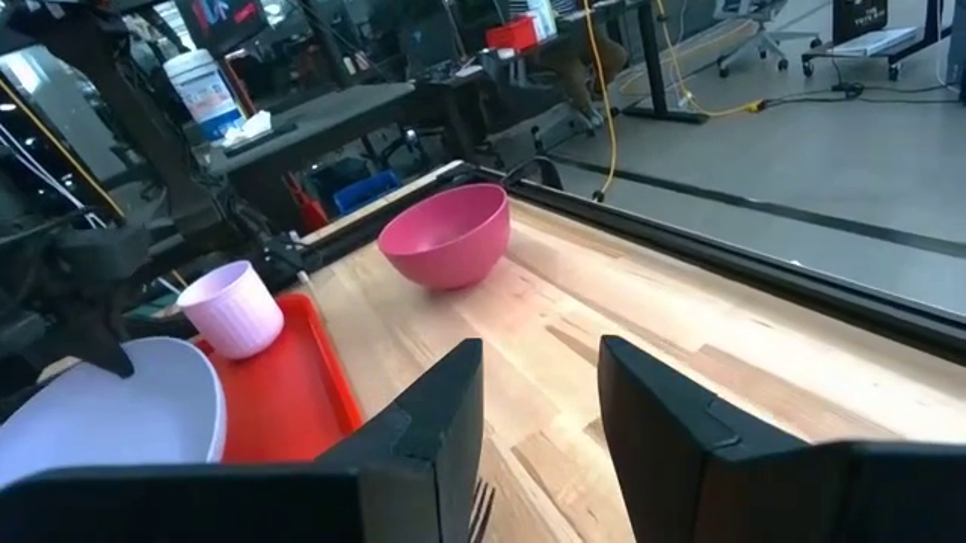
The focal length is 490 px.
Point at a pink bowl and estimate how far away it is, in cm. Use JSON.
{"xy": [430, 231], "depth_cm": 60.4}
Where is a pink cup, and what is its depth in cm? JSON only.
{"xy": [227, 302], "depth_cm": 53.2}
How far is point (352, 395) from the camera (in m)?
0.447
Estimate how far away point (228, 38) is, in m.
1.100
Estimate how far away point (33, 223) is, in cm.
39.8
